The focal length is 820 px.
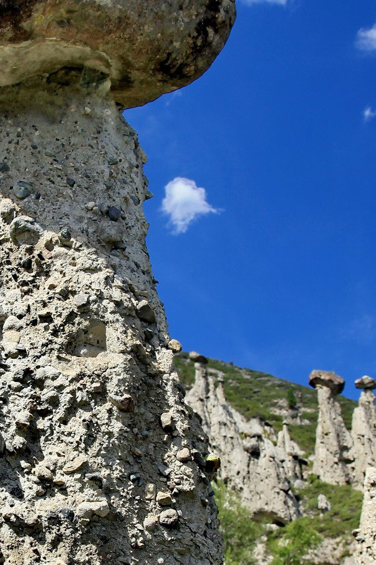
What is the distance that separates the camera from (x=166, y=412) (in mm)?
4187

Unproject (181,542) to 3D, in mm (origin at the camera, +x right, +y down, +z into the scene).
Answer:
(-33, 1243, 3888)

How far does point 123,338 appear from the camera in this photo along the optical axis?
412cm

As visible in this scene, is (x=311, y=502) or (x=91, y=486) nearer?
(x=91, y=486)

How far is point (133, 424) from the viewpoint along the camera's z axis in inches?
157

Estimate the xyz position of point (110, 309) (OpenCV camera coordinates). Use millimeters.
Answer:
(-401, 142, 4193)

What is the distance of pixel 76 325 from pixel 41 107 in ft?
5.34

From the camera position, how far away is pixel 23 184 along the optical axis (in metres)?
4.68

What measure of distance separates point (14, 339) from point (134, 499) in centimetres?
100

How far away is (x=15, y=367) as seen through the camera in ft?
13.1

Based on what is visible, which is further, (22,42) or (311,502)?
(311,502)

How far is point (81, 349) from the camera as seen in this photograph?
4094mm

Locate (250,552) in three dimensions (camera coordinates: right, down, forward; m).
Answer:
(1.62, 6.96, 21.15)

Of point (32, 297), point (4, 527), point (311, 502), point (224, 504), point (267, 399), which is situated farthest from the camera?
point (267, 399)

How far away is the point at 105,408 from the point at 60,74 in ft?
7.43

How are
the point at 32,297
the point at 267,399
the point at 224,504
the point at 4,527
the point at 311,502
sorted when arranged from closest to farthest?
1. the point at 4,527
2. the point at 32,297
3. the point at 224,504
4. the point at 311,502
5. the point at 267,399

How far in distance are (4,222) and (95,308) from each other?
0.81 metres

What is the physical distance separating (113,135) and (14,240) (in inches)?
40.8

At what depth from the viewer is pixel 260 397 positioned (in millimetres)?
56093

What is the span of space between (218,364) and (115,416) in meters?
62.0

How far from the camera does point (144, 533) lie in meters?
3.77

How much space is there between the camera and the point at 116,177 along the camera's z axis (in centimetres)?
493
